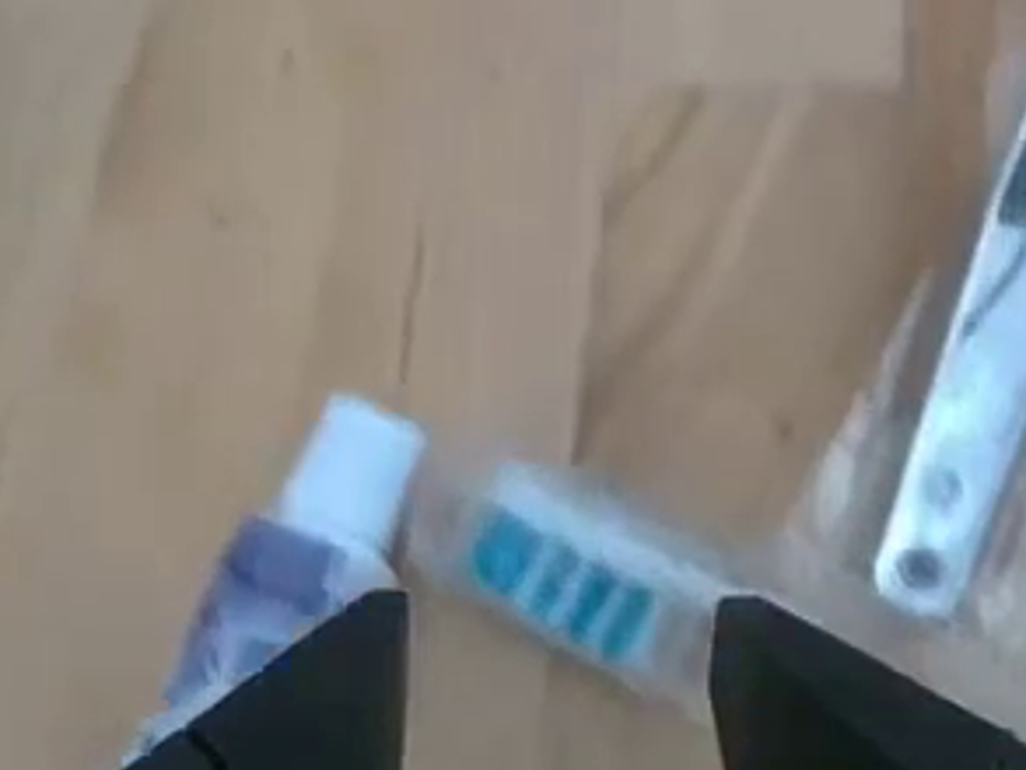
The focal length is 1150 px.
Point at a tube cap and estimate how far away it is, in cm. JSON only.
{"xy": [341, 498], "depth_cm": 16.2}
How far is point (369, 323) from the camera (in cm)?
18.7
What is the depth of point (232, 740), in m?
0.074
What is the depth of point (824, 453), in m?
0.167
